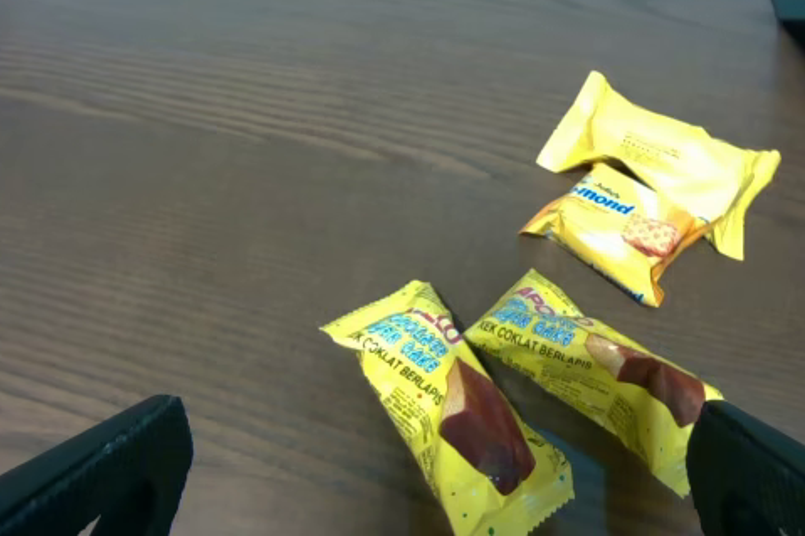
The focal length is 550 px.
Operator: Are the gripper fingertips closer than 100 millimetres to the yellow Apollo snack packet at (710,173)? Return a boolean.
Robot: false
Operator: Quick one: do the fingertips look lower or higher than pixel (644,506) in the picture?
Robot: higher
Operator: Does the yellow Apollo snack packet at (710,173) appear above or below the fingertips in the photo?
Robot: above
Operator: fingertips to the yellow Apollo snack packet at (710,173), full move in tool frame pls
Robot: right 141 millimetres; down 23 millimetres; forward 194 millimetres
